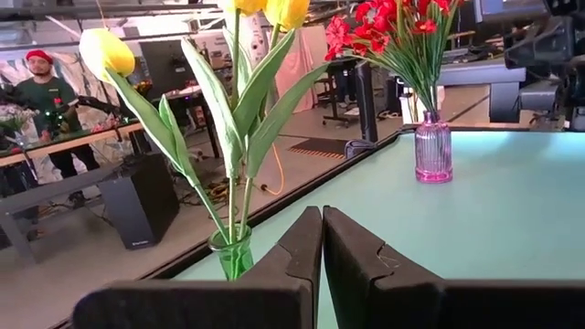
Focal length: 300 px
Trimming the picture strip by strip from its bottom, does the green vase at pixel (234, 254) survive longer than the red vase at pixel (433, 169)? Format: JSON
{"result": "no"}
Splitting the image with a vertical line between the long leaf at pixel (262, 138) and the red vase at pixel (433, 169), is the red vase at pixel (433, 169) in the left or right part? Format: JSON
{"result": "right"}
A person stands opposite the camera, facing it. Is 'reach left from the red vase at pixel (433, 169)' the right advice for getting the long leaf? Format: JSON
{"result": "no"}
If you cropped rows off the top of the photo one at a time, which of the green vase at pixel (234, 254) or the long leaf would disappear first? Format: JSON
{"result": "the long leaf"}
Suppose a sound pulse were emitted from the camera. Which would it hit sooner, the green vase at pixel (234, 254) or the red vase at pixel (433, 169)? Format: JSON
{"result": "the green vase"}
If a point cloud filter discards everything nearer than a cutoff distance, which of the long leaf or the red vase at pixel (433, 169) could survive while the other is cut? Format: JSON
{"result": "the red vase"}
